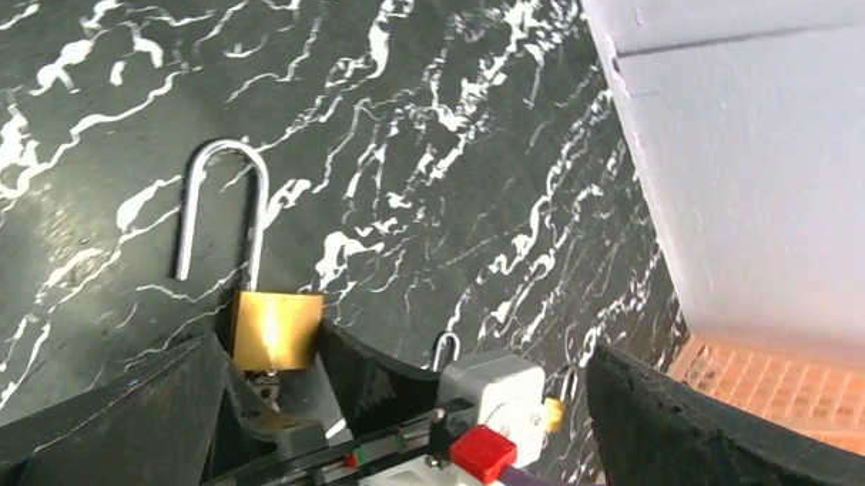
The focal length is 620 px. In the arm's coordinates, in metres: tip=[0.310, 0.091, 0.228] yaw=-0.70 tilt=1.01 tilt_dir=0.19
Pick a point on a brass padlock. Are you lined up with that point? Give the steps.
Brass padlock: pixel (275, 315)
Going straight down, the gripper lands at: (96, 250)
Gap right in the picture ≈ 0.089 m
Gap up in the picture ≈ -0.045 m
Picture right, in the arm's axes = (cos(yaw), sin(yaw)) = (cos(-0.70), sin(-0.70)) = (0.765, -0.644)
Picture up, in the arm's axes = (-sin(yaw), cos(yaw)) = (0.644, 0.765)
Move = gap right * picture right + gap up * picture up = 0.089 * (0.765, -0.644) + (-0.045) * (0.644, 0.765) = (0.039, -0.092) m
New position = tip + move = (0.310, 0.091) + (0.039, -0.092) = (0.349, -0.001) m
Distance to move = sqrt(0.039^2 + (-0.092)^2) = 0.100 m
Lined up (within 0.02 m)? 0.100 >= 0.02, so no
